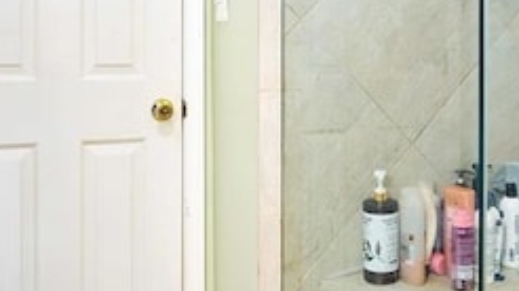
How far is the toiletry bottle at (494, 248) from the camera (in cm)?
95.0
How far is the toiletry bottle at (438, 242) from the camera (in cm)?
117.3
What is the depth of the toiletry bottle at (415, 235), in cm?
122.2
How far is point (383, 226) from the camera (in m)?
1.25
